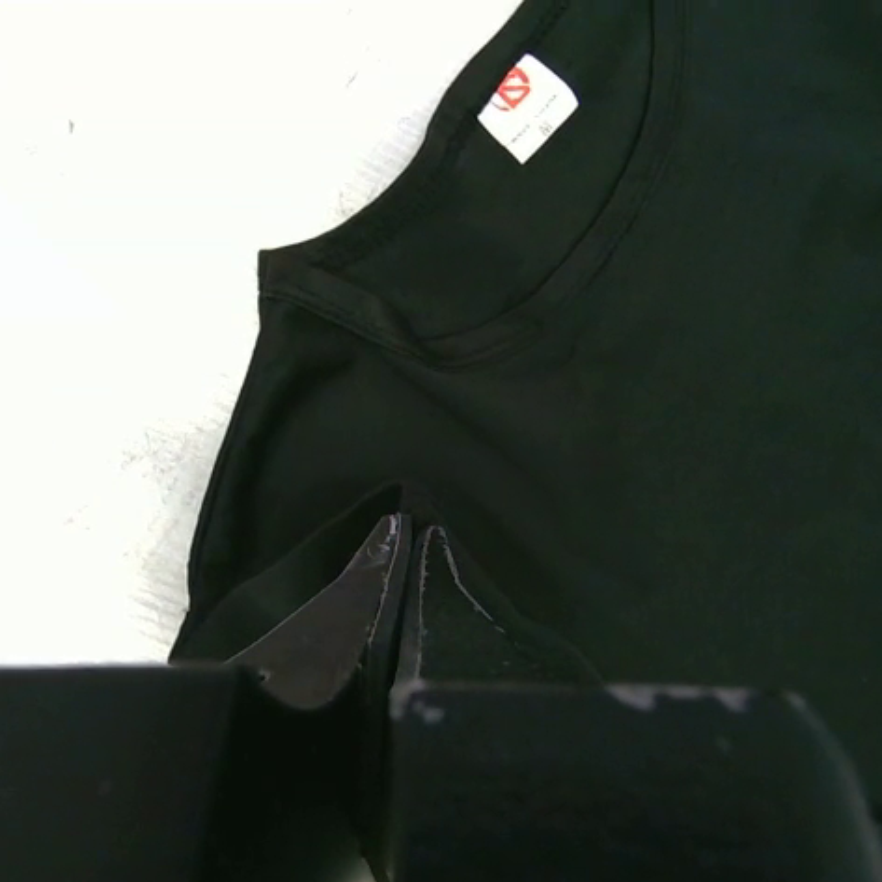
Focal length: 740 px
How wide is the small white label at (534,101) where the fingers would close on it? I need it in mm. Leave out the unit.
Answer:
29
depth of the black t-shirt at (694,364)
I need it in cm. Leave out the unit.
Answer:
26.9
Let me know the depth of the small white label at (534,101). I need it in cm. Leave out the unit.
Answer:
24.6
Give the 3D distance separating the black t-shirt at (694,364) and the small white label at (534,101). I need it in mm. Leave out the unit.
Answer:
108
